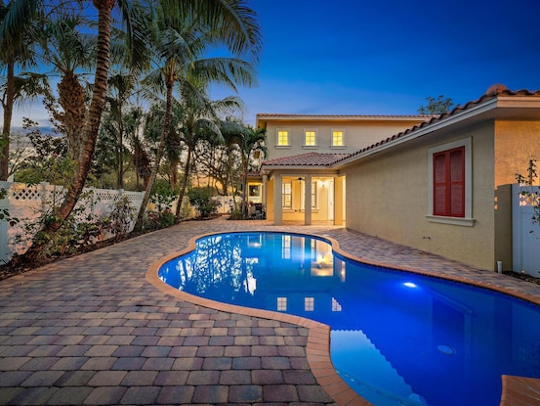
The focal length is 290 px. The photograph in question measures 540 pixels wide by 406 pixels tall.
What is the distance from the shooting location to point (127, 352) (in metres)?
2.89

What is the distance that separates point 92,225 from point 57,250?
123cm

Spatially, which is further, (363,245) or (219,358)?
(363,245)

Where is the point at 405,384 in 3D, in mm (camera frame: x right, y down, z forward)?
(1376, 1854, 3108)

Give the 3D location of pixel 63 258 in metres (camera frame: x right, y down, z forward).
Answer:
(-5.30, 1.43, 7.26)

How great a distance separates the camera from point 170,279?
6.49 m

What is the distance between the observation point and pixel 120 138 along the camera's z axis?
18.0 m

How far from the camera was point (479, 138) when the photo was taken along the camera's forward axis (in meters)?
7.03

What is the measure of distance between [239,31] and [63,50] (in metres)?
6.60

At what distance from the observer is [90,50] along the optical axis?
397 inches

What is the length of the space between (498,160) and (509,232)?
158 centimetres

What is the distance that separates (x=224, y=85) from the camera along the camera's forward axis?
46.4ft

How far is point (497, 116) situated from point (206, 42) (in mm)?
10799

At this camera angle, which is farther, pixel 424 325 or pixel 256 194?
pixel 256 194

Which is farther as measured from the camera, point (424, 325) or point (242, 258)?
point (242, 258)

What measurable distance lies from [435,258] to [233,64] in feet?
36.8

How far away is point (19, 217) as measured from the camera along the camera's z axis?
21.1 feet

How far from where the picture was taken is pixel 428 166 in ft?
29.5

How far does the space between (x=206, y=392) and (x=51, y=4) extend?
8911 mm

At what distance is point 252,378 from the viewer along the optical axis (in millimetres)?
2562

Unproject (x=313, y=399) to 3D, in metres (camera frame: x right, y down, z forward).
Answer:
(0.33, 1.52, 2.31)

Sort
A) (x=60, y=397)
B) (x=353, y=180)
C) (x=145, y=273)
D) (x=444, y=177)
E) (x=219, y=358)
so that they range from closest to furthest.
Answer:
(x=60, y=397), (x=219, y=358), (x=145, y=273), (x=444, y=177), (x=353, y=180)

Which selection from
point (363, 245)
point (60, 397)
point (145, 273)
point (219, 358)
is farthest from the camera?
point (363, 245)
